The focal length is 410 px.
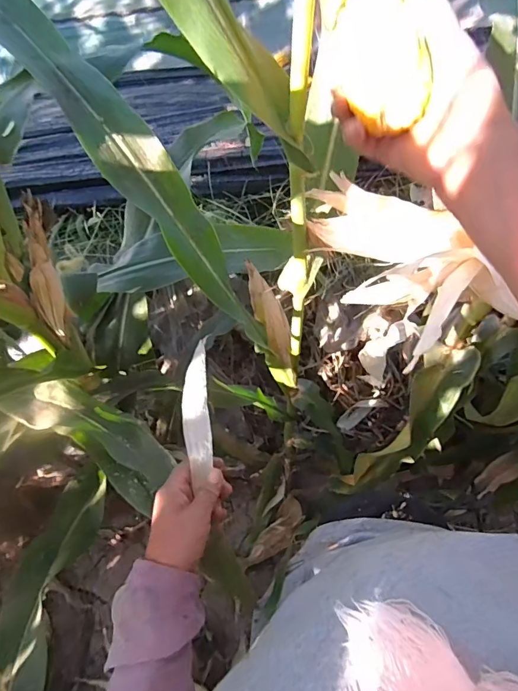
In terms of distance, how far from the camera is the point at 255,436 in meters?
1.275

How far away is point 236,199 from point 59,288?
0.637 m

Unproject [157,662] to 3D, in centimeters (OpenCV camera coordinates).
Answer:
(-8.0, 25.0, 33.7)

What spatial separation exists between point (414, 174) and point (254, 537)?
1.250m

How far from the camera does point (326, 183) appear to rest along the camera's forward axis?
0.455m

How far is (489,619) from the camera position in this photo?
212mm

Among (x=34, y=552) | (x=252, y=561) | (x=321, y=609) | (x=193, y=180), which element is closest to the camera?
(x=321, y=609)

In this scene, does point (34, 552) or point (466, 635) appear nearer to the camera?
point (466, 635)

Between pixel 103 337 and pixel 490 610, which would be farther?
pixel 103 337

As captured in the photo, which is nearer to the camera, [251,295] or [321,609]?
[321,609]

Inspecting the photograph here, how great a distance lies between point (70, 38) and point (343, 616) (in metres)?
2.310

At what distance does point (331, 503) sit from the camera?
1347 millimetres

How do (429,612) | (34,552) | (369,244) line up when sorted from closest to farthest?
(429,612) < (369,244) < (34,552)

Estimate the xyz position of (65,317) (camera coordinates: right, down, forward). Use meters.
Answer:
(-0.231, -0.034, 0.499)

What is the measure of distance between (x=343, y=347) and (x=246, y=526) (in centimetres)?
66.2

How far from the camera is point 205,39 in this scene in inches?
10.79

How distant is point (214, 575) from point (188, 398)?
0.197m

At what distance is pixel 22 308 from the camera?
436 mm

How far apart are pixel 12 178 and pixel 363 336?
979 millimetres

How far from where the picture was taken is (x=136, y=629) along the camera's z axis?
346 mm

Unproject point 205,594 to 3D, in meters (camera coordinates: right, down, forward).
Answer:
(-0.057, 0.269, 0.457)

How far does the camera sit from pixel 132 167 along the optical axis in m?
0.484

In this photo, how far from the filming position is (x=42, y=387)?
566mm
